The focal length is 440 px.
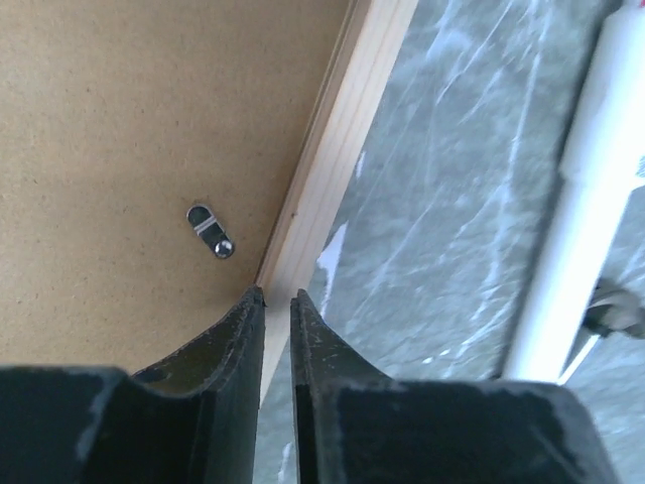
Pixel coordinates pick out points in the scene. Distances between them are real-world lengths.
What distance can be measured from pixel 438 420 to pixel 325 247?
0.146 metres

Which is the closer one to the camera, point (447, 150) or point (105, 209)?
point (105, 209)

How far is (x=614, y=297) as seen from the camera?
0.813ft

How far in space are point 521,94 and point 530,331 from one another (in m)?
0.117

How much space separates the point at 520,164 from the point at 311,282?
110 mm

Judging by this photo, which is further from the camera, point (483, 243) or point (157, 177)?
point (483, 243)

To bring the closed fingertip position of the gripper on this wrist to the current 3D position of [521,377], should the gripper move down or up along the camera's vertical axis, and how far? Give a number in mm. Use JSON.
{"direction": "down", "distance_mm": 54}

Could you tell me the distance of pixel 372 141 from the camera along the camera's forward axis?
168mm

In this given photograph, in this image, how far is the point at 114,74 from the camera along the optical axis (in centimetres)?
11.6

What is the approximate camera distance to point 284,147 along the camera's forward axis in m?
0.141

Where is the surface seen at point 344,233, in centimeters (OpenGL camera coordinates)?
(0.9, 0.3, -17.9)

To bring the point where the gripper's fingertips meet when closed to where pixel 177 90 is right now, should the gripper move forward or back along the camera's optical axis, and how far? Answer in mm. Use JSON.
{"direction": "back", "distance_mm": 26}

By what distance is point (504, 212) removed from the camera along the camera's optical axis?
21.0cm

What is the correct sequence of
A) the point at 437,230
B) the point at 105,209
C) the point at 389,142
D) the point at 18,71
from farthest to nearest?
the point at 437,230 → the point at 389,142 → the point at 105,209 → the point at 18,71

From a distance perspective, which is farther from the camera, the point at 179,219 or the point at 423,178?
the point at 423,178

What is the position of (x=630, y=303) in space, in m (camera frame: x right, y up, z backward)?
(0.175, -0.035, -0.256)

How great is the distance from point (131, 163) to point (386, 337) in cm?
14.0

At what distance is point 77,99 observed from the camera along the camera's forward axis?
0.116 meters

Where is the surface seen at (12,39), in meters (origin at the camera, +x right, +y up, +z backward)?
(-0.080, 0.052, -0.106)

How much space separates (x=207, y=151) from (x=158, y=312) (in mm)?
60

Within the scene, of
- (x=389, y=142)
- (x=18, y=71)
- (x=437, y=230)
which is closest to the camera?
(x=18, y=71)

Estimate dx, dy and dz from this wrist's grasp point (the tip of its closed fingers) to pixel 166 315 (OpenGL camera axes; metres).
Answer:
(-0.041, -0.008, -0.004)

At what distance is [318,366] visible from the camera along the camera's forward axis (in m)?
0.081

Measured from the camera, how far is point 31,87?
112 mm

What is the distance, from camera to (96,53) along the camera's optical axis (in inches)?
4.42

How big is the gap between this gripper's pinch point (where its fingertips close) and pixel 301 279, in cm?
1.0

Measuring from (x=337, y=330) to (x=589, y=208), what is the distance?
0.123m
